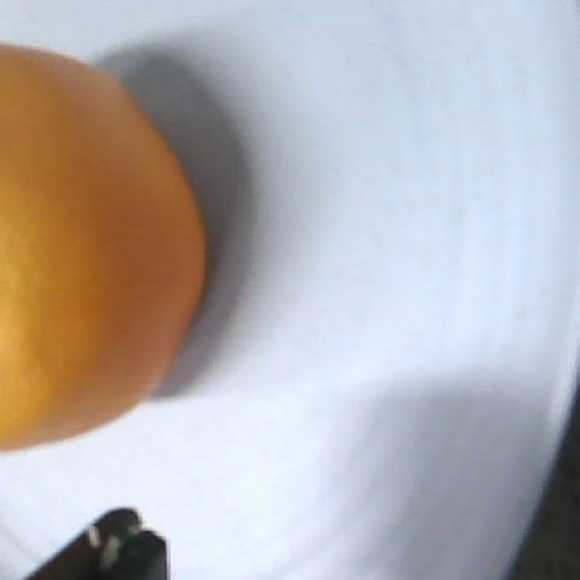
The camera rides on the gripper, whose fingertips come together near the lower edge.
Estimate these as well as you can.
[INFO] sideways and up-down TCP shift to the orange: 2.4 in to the left, then 1.5 in up
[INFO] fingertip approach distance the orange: 1.3 in
